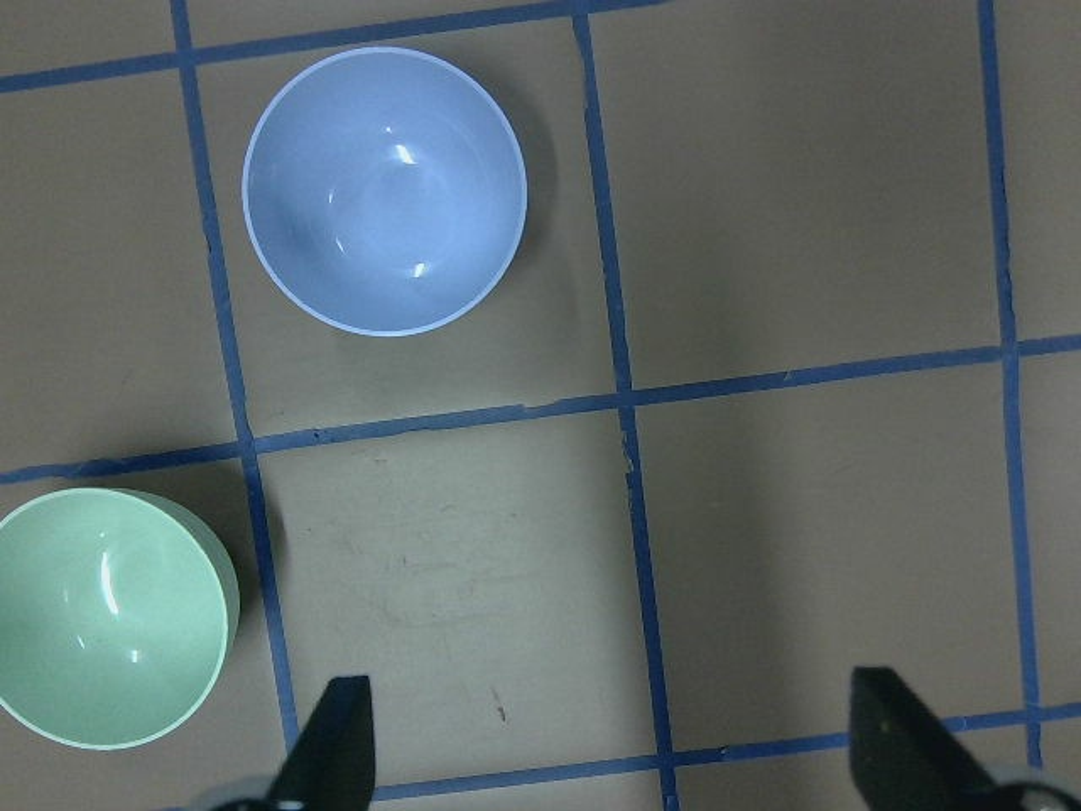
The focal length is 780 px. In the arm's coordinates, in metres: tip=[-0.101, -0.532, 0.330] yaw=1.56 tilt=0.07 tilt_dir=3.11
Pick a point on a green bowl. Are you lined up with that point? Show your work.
Green bowl: pixel (119, 583)
Spot straight below the gripper: (568, 477)
Error right in the picture ~ -0.289 m
Error up in the picture ~ -0.062 m
Picture right, in the arm's axes = (cos(yaw), sin(yaw)) = (cos(1.56), sin(1.56)) = (0.011, 1.000)
Picture up, in the arm's axes = (-sin(yaw), cos(yaw)) = (-1.000, 0.011)
Move = error right * picture right + error up * picture up = -0.289 * (0.011, 1.000) + (-0.062) * (-1.000, 0.011) = (0.059, -0.290) m
Goal = tip + move = (-0.101, -0.532) + (0.059, -0.290) = (-0.042, -0.822) m
Distance to move = sqrt(0.059**2 + (-0.290)**2) = 0.296 m
Lined up (within 0.02 m)? 0.296 >= 0.02, so no
